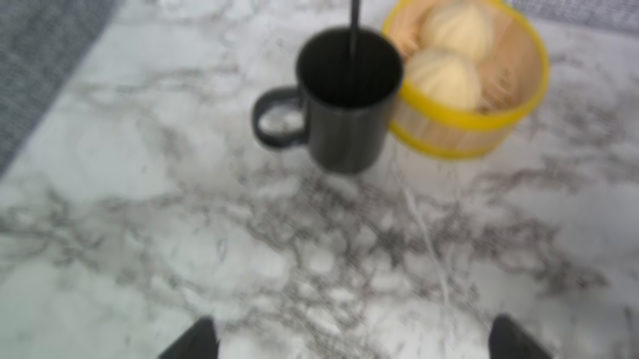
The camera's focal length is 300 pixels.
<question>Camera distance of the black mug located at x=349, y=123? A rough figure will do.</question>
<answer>about 21 centimeters</answer>
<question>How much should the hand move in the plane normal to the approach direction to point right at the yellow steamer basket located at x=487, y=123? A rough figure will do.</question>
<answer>right: 12 centimeters, up: 0 centimeters</answer>
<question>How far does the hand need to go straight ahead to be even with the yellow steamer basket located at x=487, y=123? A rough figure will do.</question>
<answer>about 17 centimeters</answer>
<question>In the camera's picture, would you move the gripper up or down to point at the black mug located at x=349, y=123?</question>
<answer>up</answer>
